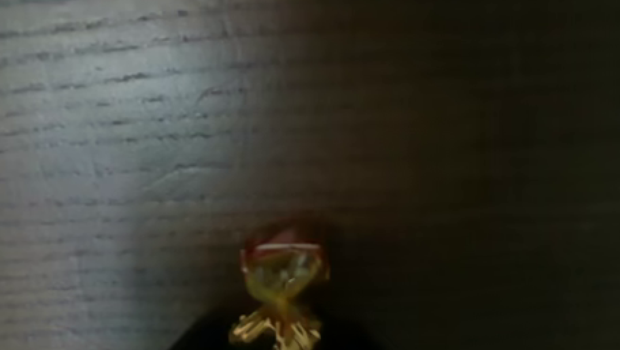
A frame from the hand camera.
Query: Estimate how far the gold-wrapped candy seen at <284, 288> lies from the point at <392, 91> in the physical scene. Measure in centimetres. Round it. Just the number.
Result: 4
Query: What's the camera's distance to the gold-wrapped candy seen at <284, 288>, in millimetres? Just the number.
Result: 84
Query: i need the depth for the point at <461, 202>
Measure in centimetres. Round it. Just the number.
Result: 9
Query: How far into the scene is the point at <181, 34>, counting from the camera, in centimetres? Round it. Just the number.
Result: 8
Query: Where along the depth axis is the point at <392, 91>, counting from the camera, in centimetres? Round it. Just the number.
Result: 9
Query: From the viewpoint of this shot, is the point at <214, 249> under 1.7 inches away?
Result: no
